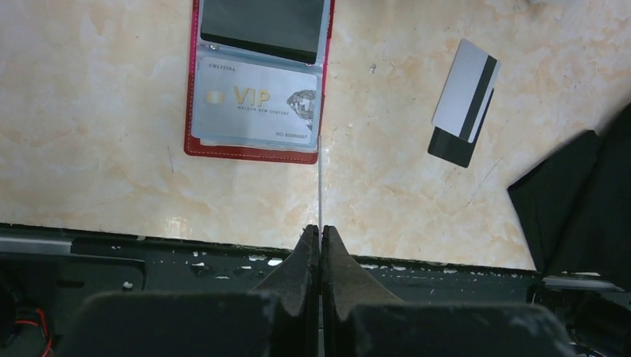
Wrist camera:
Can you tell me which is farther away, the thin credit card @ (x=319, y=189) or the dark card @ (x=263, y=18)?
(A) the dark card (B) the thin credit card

(B)

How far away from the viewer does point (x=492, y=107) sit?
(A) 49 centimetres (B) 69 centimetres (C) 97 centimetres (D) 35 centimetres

(D)

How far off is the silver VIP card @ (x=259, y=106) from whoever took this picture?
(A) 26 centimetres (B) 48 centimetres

(A)

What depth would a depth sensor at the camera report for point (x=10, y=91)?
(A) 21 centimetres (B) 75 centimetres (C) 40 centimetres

(A)

